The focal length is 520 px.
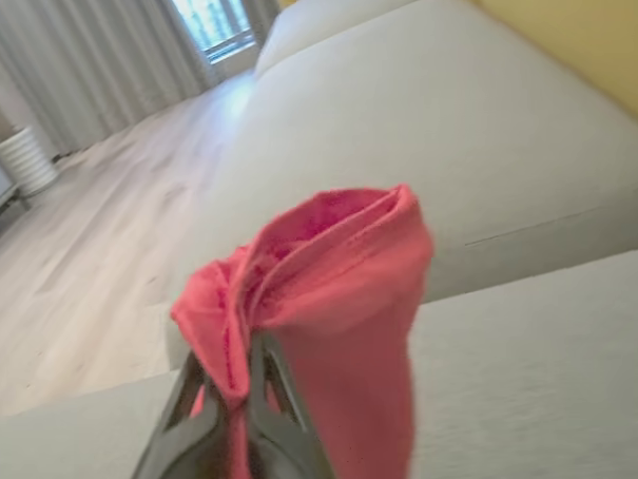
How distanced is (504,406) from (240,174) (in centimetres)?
59.2

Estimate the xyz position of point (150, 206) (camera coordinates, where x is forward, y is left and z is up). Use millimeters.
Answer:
(2010, 665, 136)

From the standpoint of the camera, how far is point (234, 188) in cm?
76.1

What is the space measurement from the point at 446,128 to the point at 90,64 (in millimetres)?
3504

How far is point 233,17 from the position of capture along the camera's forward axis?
3.529m

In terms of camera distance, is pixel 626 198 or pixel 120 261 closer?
pixel 626 198

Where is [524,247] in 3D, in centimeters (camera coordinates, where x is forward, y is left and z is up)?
(49.2, -17.7, -0.9)

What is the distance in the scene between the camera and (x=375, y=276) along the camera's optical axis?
0.451 feet

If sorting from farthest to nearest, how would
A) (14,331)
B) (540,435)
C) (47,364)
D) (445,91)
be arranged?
(14,331)
(47,364)
(445,91)
(540,435)

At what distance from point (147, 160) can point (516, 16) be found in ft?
6.645

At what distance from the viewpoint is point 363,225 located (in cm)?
14.5

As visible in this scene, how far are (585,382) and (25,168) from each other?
10.987 feet

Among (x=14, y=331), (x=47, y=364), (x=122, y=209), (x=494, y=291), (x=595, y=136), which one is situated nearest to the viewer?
(x=494, y=291)

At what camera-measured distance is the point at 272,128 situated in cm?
92.1

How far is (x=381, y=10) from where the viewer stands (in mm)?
1451

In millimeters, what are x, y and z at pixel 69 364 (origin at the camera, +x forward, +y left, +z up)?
(1223, 637, -315)

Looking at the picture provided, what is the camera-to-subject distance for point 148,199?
2.091 meters

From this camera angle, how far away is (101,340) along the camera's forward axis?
1.268m

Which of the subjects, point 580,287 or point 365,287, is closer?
point 365,287

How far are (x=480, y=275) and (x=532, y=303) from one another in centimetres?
13.7

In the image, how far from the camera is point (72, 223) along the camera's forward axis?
7.452 feet

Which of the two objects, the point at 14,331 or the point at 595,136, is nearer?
the point at 595,136

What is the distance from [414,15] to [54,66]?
3152mm
